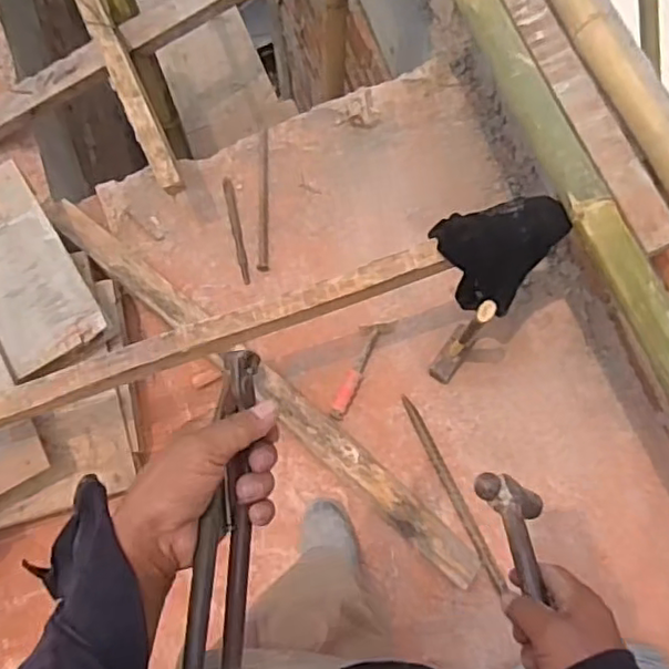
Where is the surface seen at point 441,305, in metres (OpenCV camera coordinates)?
(0.234, -0.064, 1.501)

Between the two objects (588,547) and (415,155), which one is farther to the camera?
(415,155)

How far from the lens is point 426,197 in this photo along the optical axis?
1.547 m

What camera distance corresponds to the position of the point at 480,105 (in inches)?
63.08

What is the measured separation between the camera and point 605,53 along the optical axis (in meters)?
1.137

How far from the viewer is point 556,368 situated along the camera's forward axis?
1.445m

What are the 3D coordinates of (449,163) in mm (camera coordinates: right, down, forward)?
(263, -392, 1571)

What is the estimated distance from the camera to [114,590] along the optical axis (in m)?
0.421

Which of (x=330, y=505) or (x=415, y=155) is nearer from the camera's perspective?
(x=330, y=505)

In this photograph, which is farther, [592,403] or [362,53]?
[362,53]

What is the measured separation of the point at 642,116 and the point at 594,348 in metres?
0.526

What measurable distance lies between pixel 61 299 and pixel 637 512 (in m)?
1.219

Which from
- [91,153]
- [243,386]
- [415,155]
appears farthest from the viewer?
[91,153]

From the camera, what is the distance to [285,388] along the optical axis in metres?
1.409

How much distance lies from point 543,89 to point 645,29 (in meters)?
1.704

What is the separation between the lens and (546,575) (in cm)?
56.3

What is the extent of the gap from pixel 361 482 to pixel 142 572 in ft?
3.052

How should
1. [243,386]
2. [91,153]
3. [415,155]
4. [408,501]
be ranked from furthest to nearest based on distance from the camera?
1. [91,153]
2. [415,155]
3. [408,501]
4. [243,386]

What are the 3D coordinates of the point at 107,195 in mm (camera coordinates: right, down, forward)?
(-518, -318, 1568)

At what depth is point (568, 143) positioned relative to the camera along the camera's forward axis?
1.111 metres

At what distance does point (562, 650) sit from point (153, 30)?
1400 mm

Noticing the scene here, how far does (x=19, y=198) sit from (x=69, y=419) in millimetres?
462

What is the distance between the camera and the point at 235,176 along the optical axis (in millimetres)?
1583
